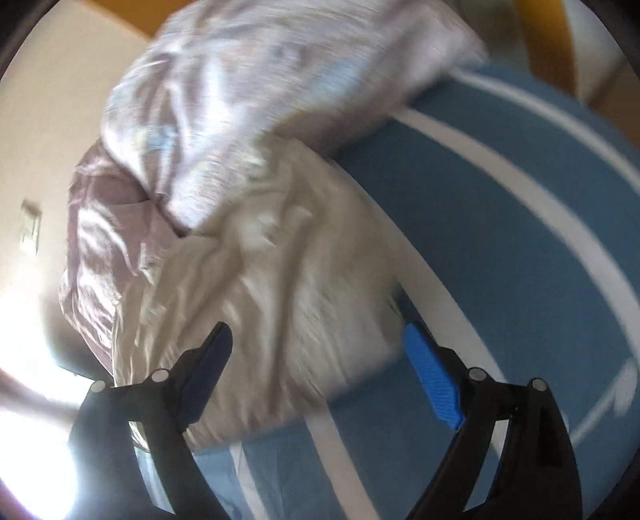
Query: What's the distance from my viewpoint to the striped sheet near [500, 224], in mm? A rough figure will do.
Result: 159
Query: Which is at less depth: point [351, 431] or point [373, 180]?
Result: point [351, 431]
Query: Work out how far the lilac duvet near [224, 100] is from the camera's viewpoint. Use mm. A rough figure will do.
Result: 241
Query: what is distance of point [512, 376] to the camera
Use mm. A rough figure will do.
Result: 115
Query: Let me know the depth of point [347, 87]. Use mm. A rough figure will do.
Result: 244
Query: What's the depth of point [478, 293] in this frame, in mm? A rough figure will do.
Result: 153
Query: is the camera less than 300 mm away from point [293, 458]
(yes/no)
Result: yes
Query: Give me the range from the camera to point [412, 284]. Use mm. A rough figure will do.
Result: 189
